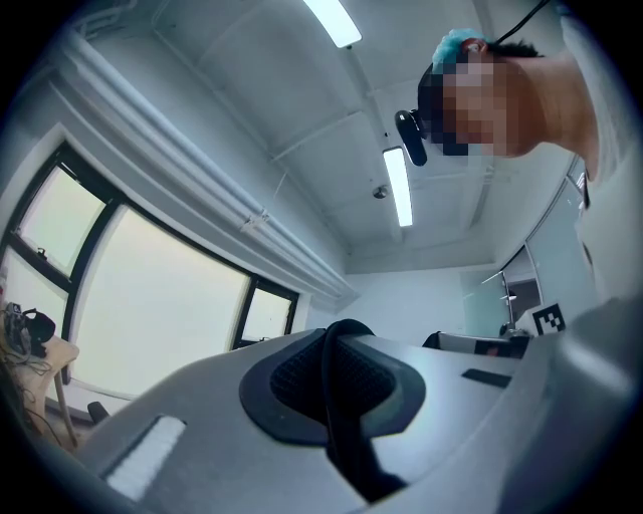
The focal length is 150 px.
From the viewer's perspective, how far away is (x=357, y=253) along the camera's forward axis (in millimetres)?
3596

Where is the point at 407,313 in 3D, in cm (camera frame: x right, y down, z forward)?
(148.4, 101.7, 240.1)

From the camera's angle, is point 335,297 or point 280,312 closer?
point 280,312

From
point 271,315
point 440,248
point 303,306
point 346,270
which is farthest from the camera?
point 346,270

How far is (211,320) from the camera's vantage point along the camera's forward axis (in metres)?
1.371

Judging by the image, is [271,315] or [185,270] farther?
[271,315]

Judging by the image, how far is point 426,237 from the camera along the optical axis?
2903mm

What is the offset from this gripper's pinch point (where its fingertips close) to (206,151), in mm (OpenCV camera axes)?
(-1078, -1021, 903)

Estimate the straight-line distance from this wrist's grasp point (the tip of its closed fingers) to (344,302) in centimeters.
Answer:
318.2

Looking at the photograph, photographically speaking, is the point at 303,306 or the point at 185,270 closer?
the point at 185,270

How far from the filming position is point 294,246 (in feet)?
4.858

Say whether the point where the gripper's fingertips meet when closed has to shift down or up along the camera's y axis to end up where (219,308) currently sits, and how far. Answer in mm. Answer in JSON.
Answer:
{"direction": "down", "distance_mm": 541}

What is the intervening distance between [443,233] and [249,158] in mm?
3691

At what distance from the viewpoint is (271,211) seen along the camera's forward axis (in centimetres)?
173.1

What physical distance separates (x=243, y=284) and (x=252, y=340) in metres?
0.752

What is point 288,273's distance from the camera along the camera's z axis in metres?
2.082

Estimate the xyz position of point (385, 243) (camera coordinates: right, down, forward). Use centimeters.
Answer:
(142.1, -30.4, 334.9)

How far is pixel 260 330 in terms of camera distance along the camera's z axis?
6.157 ft

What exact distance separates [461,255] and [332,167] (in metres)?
2.881

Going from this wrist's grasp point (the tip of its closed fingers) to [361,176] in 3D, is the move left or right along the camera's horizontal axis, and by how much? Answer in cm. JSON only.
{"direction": "right", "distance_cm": 54.6}

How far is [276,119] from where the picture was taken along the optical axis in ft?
4.624

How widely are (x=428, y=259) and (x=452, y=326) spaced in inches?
52.69

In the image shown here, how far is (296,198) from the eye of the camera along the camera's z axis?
7.119ft

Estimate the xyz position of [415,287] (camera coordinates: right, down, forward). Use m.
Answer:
(1.708, 0.580, 2.547)

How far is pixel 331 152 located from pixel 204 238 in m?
1.808

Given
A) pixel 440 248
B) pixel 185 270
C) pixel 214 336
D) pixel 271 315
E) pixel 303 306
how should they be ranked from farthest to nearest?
1. pixel 440 248
2. pixel 303 306
3. pixel 271 315
4. pixel 214 336
5. pixel 185 270

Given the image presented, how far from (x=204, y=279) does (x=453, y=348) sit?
6.240 ft
